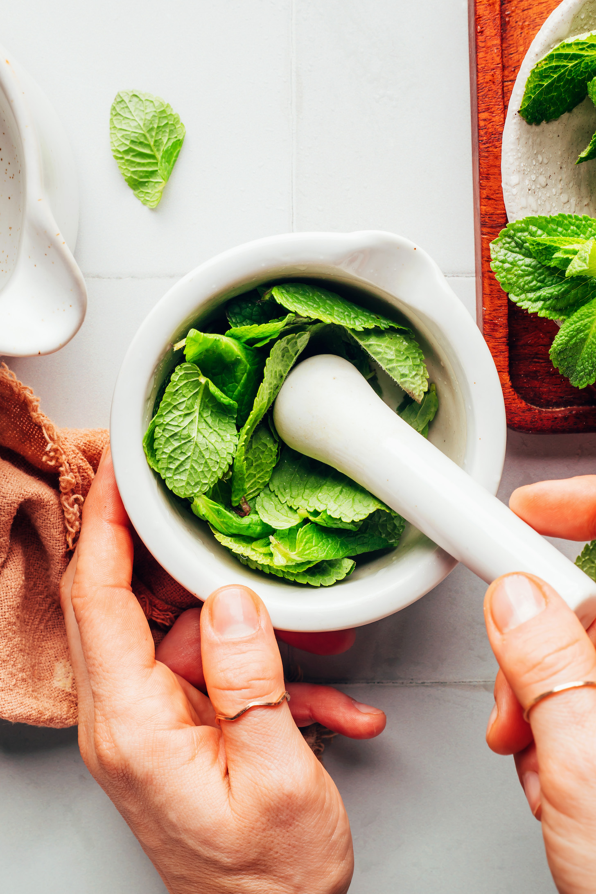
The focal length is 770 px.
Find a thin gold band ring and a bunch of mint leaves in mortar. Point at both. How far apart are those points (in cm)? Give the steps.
Thin gold band ring: pixel (255, 705), depth ≈ 20.4 cm
Bunch of mint leaves in mortar: pixel (250, 449), depth ≈ 21.5 cm
Gap in the image plane ≈ 6.8 cm
Depth gap = 21.5 - 20.4 = 1.1 cm
Straight-line distance = sqrt(gap in the image plane^2 + depth gap^2) = sqrt(6.8^2 + 1.1^2) = 6.9 cm
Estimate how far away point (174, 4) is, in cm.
25.9
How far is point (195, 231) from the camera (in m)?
0.261
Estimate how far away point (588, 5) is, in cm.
21.6
